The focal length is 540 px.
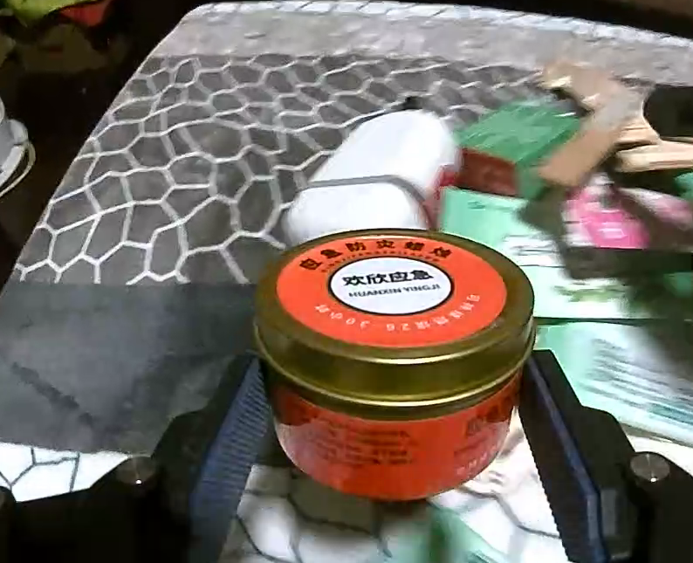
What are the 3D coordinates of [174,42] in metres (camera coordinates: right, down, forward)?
(-0.157, -0.208, 0.431)

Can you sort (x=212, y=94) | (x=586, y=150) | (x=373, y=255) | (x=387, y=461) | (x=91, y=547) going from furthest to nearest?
(x=212, y=94)
(x=586, y=150)
(x=373, y=255)
(x=387, y=461)
(x=91, y=547)

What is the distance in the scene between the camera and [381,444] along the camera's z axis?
95 millimetres

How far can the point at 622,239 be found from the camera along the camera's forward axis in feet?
0.669

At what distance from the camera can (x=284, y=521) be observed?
0.643 ft

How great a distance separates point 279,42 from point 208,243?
0.234 metres

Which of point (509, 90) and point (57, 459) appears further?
point (509, 90)

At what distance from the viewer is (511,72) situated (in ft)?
1.341

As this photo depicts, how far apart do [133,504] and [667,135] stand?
0.215 meters

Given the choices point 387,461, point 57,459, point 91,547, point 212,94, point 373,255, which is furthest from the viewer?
point 212,94

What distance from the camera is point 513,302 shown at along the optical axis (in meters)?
0.107

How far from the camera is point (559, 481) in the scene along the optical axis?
85 mm

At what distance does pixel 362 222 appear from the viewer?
9.03 inches

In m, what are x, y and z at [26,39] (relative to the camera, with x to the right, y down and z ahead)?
(-0.823, -0.574, 1.084)

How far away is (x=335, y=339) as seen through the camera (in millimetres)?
94

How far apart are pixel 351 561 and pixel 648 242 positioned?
178 millimetres

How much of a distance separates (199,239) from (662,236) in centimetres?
23.3

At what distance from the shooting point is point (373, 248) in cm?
12.1

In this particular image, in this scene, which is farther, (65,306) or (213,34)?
(213,34)

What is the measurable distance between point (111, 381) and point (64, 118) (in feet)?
3.431

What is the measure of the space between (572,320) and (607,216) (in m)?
0.047

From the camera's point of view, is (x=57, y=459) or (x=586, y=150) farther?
(x=586, y=150)

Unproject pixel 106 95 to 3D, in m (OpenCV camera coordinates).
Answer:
(-0.553, -0.405, 1.089)
